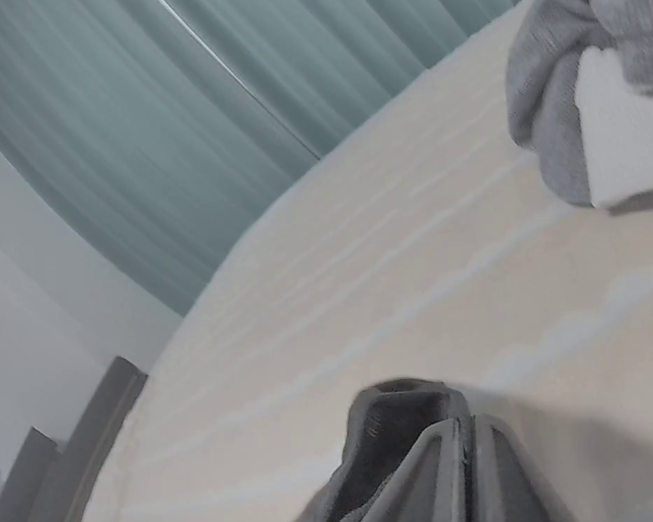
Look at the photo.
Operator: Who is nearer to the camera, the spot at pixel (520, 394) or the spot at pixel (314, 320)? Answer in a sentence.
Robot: That would be the spot at pixel (520, 394).
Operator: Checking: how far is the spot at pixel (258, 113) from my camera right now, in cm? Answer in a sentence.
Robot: Its depth is about 146.8 cm.
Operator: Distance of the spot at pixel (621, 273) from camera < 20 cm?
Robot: yes
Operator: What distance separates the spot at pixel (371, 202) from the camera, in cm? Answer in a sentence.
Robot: That's 45.3 cm.
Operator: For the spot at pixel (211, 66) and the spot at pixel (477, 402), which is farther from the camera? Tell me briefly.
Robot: Farther: the spot at pixel (211, 66)
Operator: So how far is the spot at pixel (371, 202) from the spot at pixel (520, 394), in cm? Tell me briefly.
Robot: Best guess: 35.5 cm.
